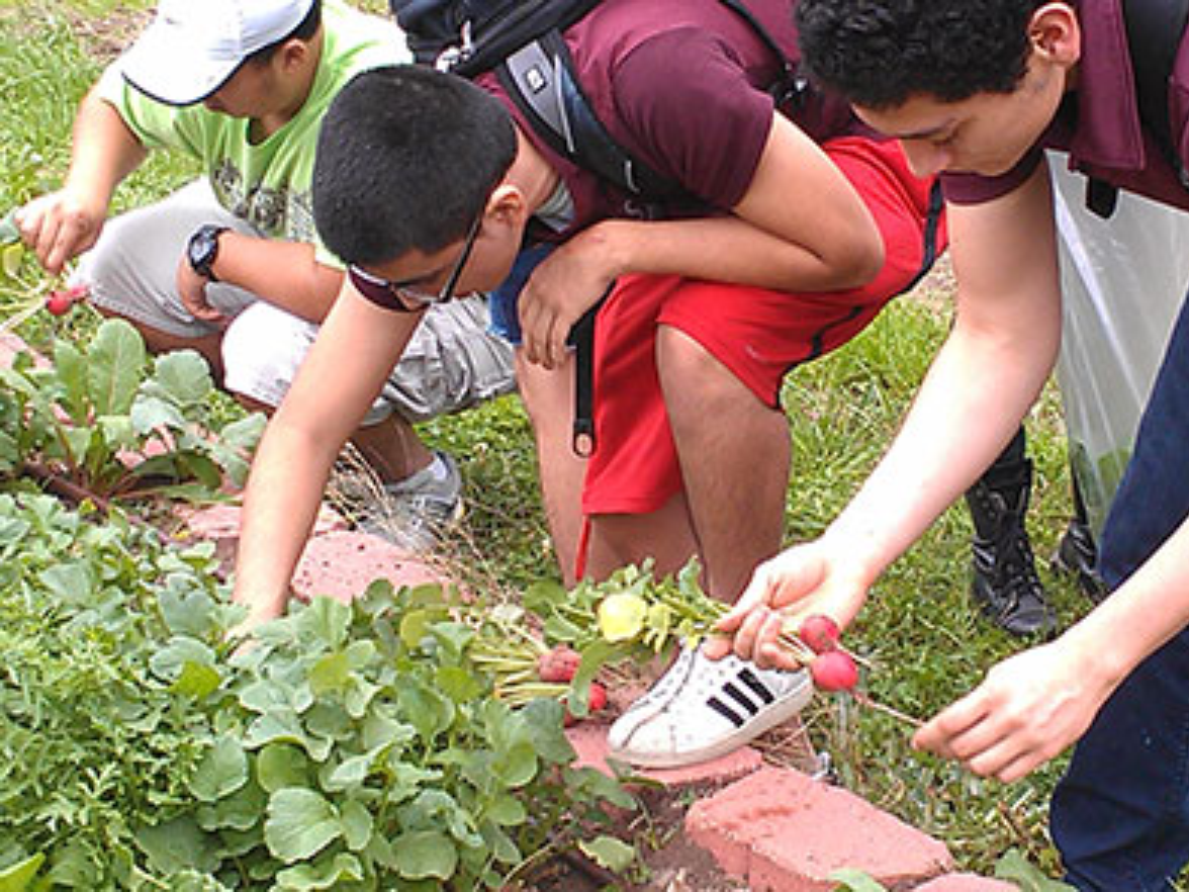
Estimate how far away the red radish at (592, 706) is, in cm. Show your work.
Opposite edges: (603, 685), (565, 727)
Physical span ≈ 7.3 cm
Span in pixels = √((603 - 565)² + (727 - 685)²) = 57 px
Focal length ≈ 1970 px
Distance = focal length × physical span / span in pixels = 1970 × 7.3 / 57 = 252.3 cm
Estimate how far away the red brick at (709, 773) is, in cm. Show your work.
Opposite edges: (565, 733), (764, 764)
Physical span ≈ 24.9 cm
Span in pixels = √((764 - 565)² + (764 - 733)²) = 201 px
Distance = focal length × physical span / span in pixels = 1970 × 24.9 / 201 = 244.0 cm
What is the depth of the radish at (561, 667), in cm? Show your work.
Opposite edges: (538, 664), (579, 664)
Physical span ≈ 5.0 cm
Span in pixels = 579 - 538 = 41 px
Distance = focal length × physical span / span in pixels = 1970 × 5.0 / 41 = 240.2 cm
